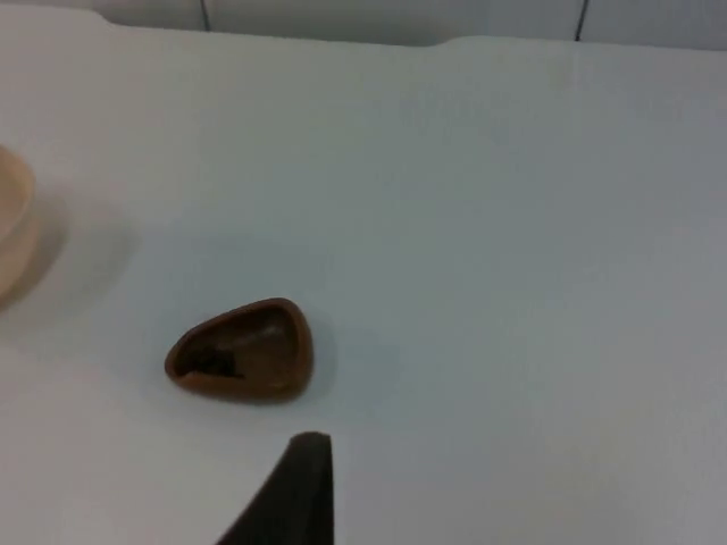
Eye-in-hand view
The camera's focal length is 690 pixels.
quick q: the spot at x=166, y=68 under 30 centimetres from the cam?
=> Nope
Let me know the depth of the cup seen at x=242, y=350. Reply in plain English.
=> 46.8 centimetres, roughly.
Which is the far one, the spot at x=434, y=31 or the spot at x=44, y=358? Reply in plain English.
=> The spot at x=434, y=31 sits farther back.
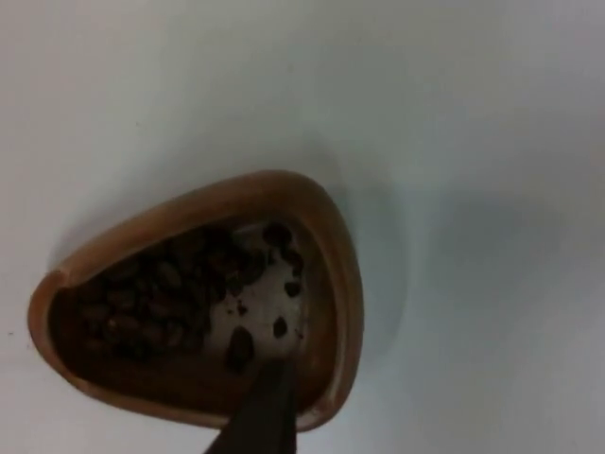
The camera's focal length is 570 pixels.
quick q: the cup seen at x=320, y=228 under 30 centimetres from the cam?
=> Yep
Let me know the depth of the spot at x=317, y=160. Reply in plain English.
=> 18.0 centimetres, roughly.
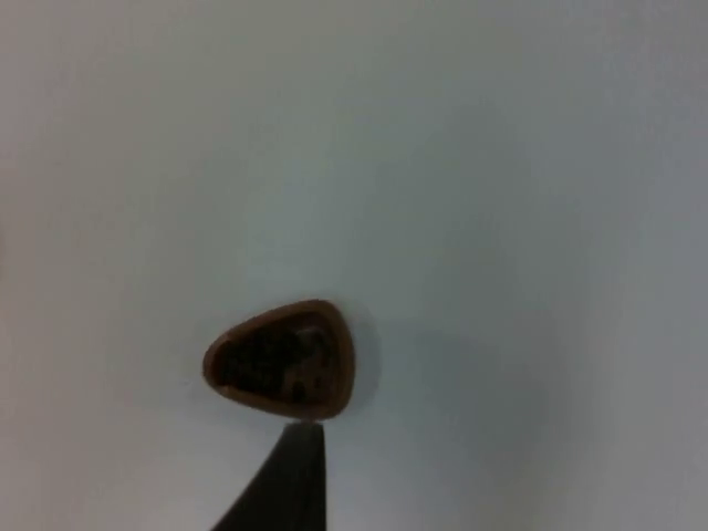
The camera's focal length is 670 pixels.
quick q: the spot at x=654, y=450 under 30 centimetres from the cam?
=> Nope
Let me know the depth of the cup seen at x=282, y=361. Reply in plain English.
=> 44.0 centimetres, roughly.
